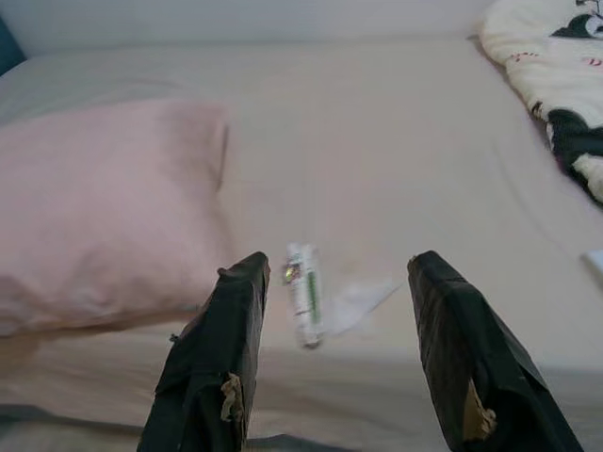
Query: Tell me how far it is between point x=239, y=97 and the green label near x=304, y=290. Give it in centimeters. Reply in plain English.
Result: Taking depth into account, point x=239, y=97 and the green label near x=304, y=290 are 51.6 cm apart.
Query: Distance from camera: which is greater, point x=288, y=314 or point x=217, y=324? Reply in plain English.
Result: Between point x=217, y=324 and point x=288, y=314, the one that lies farther from the camera is point x=288, y=314.
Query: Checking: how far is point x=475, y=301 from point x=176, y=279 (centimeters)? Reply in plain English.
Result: In the real scene, point x=475, y=301 and point x=176, y=279 are separated by 37.4 cm, point to point.
